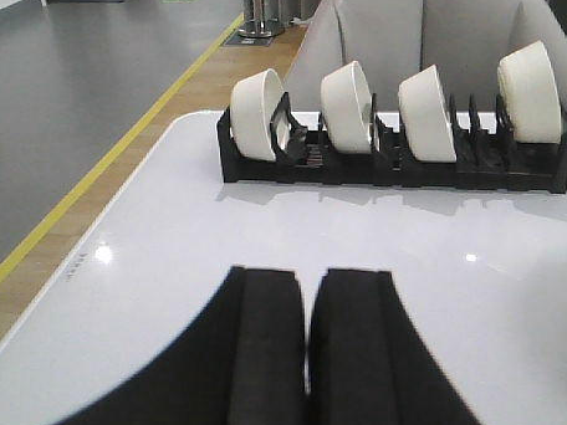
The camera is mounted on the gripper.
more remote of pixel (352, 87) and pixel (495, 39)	pixel (495, 39)
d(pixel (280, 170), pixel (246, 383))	658 mm
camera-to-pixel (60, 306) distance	578 mm
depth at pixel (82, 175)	2537 mm
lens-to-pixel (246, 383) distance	83 mm
